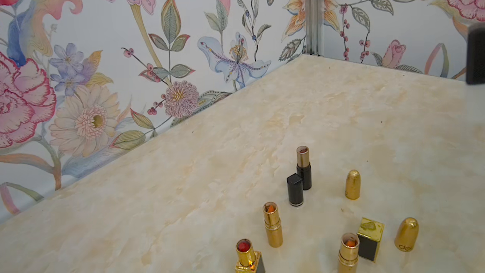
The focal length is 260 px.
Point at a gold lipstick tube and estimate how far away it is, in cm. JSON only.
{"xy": [273, 223], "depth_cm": 29.6}
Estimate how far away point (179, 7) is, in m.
0.538
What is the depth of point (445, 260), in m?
0.276
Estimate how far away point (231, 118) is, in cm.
57.0
